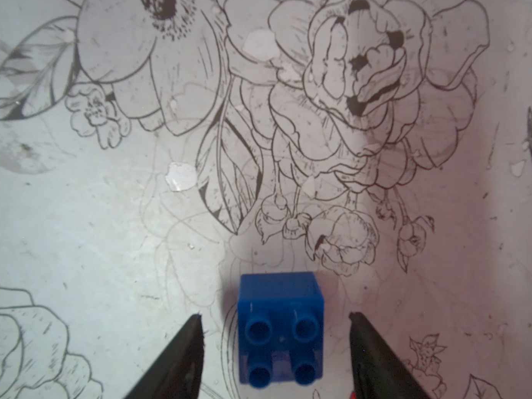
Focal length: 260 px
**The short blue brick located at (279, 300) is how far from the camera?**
9.1 centimeters

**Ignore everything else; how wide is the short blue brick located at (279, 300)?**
3.0 centimeters

